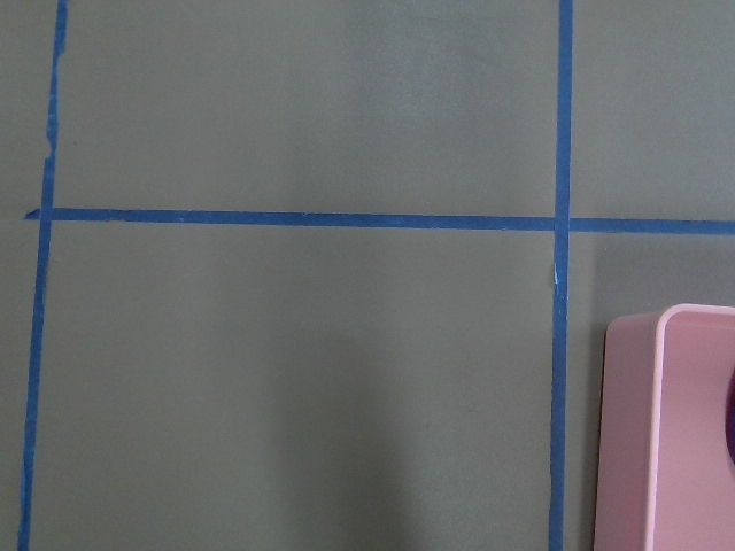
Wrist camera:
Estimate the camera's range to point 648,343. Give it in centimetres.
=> 29.9 centimetres
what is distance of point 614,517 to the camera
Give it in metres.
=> 0.340 metres
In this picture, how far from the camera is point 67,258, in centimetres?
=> 42.6 centimetres
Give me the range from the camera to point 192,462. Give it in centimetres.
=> 41.0 centimetres
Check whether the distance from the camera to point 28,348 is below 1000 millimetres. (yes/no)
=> yes
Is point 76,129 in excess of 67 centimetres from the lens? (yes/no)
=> no
